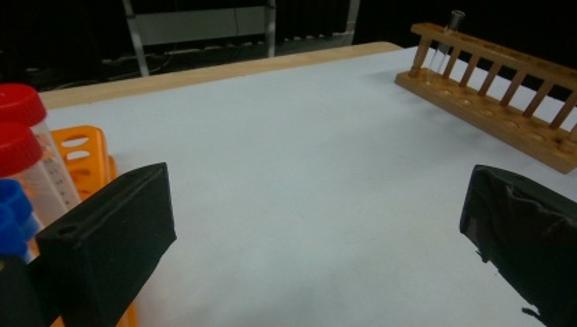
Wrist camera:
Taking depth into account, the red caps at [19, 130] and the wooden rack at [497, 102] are four hundred seventy-six millimetres apart.
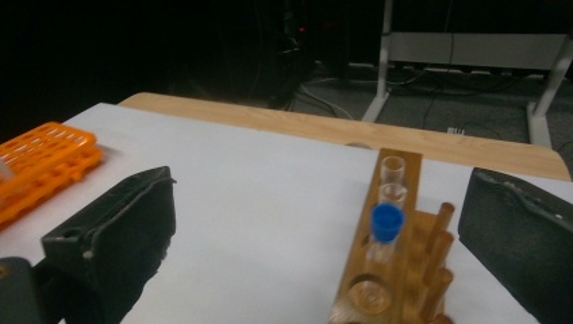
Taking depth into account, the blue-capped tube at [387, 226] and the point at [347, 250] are one hundred forty-two millimetres apart.
